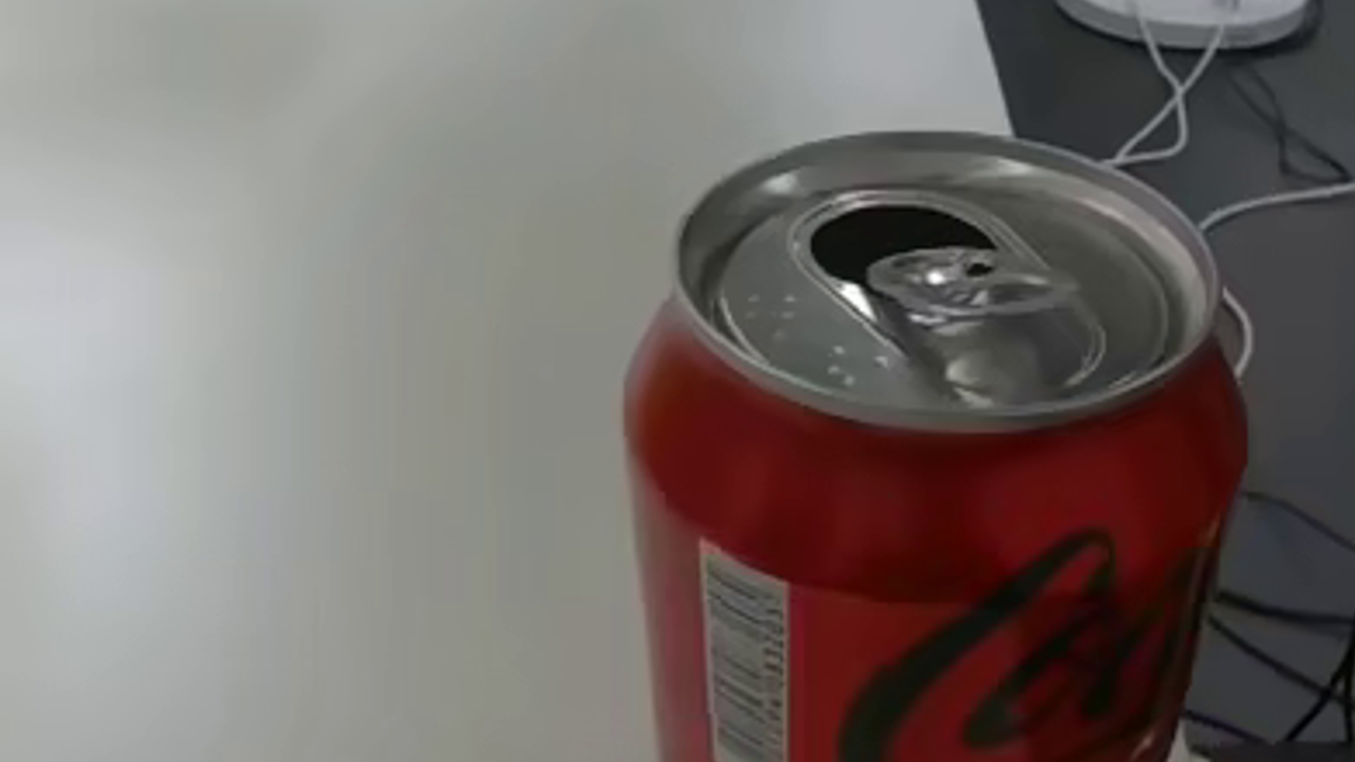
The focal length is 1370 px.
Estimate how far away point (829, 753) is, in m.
0.137
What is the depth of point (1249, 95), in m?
2.193
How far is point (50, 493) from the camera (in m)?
0.300
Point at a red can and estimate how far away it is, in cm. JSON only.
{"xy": [937, 597], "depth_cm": 12.2}
